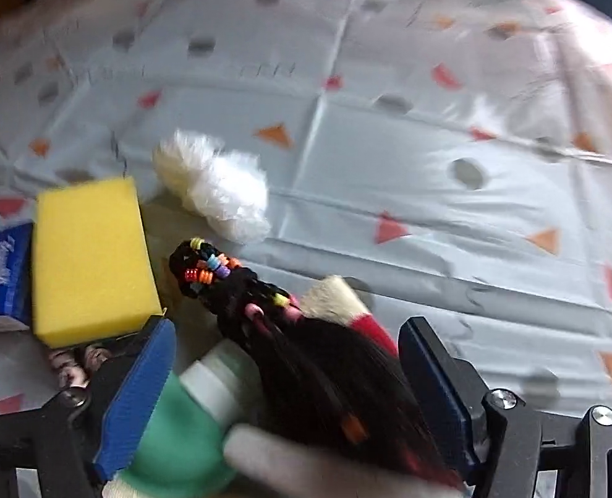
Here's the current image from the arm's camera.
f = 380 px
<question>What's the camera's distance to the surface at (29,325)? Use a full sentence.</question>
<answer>The surface at (29,325) has a depth from the camera of 19.2 cm.</answer>
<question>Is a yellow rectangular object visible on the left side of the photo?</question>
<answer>Yes, it is visible.</answer>
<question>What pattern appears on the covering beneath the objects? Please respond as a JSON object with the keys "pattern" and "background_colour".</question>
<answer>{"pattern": "scattered small shapes in red, orange and grey", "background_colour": "silver-grey"}</answer>
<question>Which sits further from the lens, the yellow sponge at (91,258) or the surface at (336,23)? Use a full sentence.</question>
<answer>Given the surface at (336,23) and the yellow sponge at (91,258), the farther one from the lens is the surface at (336,23).</answer>
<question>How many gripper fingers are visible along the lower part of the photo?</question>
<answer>There are two gripper fingers visible.</answer>
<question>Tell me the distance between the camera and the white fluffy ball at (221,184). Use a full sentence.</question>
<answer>Looking through the camera, the white fluffy ball at (221,184) is about 20.9 cm away.</answer>
